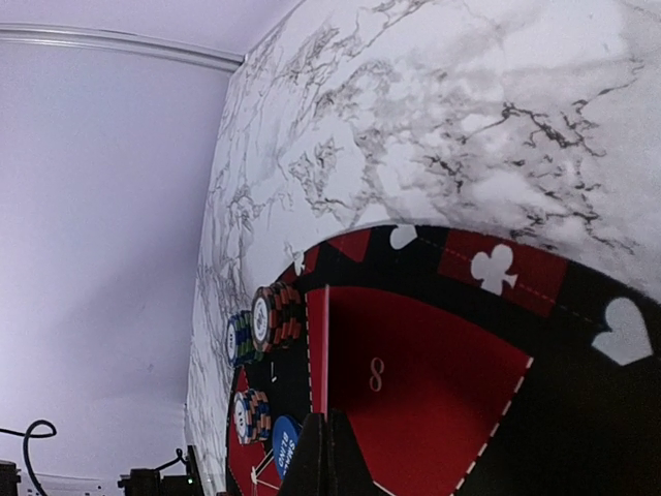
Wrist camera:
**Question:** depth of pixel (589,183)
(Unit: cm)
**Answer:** about 6.9 cm

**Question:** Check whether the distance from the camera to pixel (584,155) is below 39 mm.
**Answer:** no

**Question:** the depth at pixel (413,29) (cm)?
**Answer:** about 13.4 cm

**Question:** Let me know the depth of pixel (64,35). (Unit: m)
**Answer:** about 0.435 m

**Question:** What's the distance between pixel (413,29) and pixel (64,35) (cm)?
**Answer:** about 63.7 cm

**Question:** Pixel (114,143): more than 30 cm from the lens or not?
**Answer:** yes

